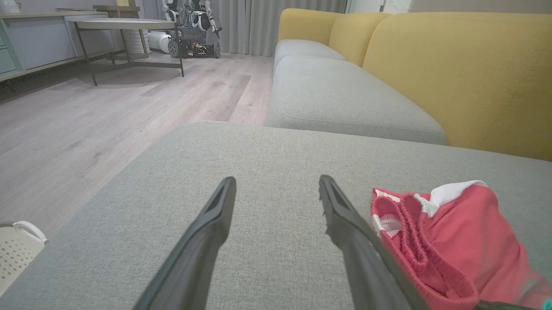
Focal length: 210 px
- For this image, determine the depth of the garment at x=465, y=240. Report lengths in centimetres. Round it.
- Roughly 19 cm from the viewpoint.
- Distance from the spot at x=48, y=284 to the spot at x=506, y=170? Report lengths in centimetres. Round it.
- Best guess: 68 cm.
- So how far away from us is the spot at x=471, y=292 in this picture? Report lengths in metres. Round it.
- It's about 0.14 m away.
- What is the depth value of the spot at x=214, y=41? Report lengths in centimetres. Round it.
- Close to 295 cm.
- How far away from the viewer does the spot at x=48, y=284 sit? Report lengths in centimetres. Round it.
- The camera is 18 cm from the spot at x=48, y=284.
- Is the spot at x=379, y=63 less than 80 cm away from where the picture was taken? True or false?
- False.
